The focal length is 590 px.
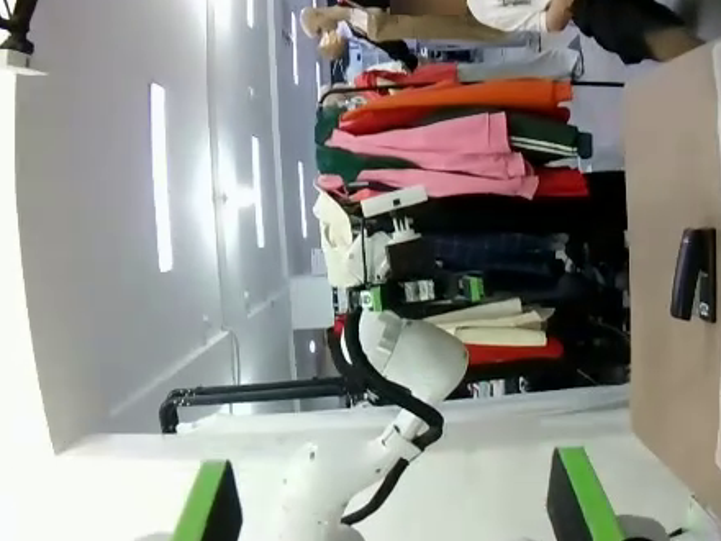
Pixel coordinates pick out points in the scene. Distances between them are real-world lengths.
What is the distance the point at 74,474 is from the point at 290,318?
4.264 m

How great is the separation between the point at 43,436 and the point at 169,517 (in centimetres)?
55.9

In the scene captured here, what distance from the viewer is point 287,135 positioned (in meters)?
6.245

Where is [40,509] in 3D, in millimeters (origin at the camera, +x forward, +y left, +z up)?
(1964, 1268, -913)

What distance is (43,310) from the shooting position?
1980mm

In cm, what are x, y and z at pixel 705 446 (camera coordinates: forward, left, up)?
(65.8, -44.7, -22.6)

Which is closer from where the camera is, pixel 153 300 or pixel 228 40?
pixel 153 300

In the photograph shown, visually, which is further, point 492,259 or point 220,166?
point 220,166

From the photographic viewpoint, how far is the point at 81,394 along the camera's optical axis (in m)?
2.215

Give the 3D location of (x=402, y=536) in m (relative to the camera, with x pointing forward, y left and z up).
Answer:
(1.907, -0.138, -0.918)

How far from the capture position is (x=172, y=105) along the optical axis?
11.362 ft

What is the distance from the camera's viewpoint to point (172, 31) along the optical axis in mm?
3456

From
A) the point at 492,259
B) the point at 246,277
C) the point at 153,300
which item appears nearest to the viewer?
the point at 492,259

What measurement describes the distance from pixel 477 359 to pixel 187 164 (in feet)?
8.417

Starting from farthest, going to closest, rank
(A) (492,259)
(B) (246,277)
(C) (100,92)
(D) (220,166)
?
(B) (246,277)
(D) (220,166)
(C) (100,92)
(A) (492,259)

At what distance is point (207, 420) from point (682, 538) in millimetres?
1918

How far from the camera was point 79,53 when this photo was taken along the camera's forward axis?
2284 millimetres

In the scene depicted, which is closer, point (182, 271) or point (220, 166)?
point (182, 271)

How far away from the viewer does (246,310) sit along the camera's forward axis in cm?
495.0

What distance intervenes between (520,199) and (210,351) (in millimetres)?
2721

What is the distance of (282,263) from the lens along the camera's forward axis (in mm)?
6196

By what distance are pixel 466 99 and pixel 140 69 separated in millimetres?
1975

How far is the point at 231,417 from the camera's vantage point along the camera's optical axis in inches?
91.92
